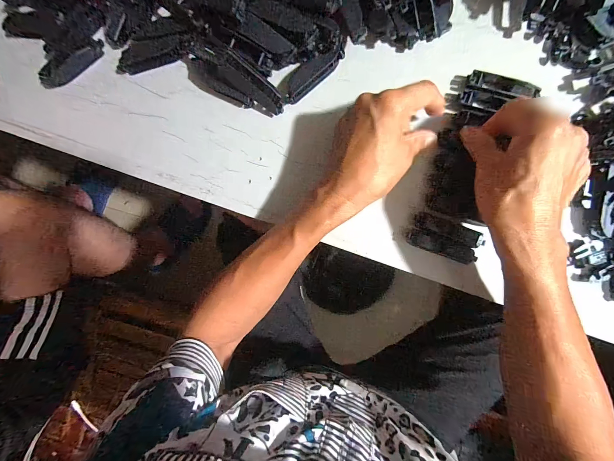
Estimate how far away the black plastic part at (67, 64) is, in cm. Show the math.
Edges: (40, 84), (102, 40)
Real span ≈ 7.9 cm
Apparent span = sqrt((102 - 40)^2 + (84 - 40)^2) = 76 px
Focal length ≈ 270 px
Distance = focal length * real span / apparent span = 270 * 7.9 / 76 = 28.1 cm
